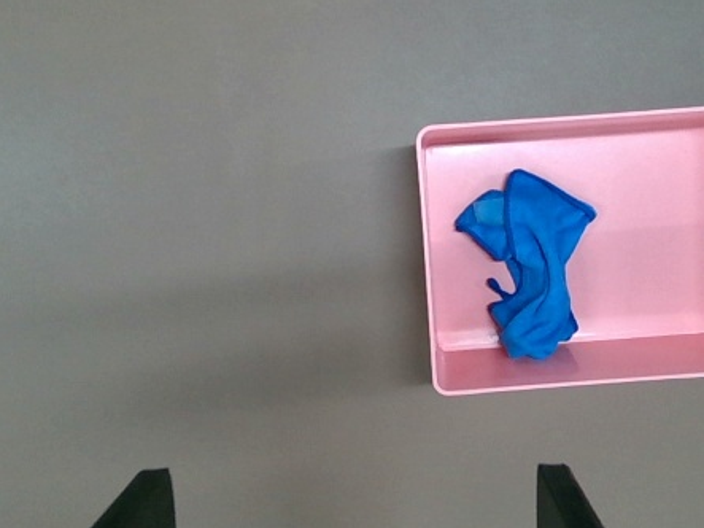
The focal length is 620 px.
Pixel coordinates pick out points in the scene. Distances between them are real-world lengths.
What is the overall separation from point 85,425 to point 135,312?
0.469ft

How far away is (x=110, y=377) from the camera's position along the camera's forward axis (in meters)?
0.686

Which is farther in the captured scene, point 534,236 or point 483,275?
point 483,275

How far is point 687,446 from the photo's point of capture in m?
0.642

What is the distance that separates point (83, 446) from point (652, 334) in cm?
62.9

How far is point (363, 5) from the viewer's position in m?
0.604

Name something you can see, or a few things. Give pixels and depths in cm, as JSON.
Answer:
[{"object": "rag", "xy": [526, 269], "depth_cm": 60.3}, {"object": "pink bin", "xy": [601, 364], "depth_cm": 57.9}]

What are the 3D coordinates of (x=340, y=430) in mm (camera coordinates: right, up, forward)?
(-11, -180, 673)

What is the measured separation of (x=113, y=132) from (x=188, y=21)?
137mm

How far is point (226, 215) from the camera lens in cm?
64.8

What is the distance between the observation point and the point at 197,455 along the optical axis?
69.2cm

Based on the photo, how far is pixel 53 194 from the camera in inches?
26.00

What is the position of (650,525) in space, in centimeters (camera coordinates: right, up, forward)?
(33.1, -29.0, 66.0)

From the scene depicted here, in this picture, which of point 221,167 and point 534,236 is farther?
point 221,167

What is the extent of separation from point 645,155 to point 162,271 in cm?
51.4

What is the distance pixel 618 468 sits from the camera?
2.142 ft

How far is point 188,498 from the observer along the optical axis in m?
0.700

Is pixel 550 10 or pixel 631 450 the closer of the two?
pixel 550 10
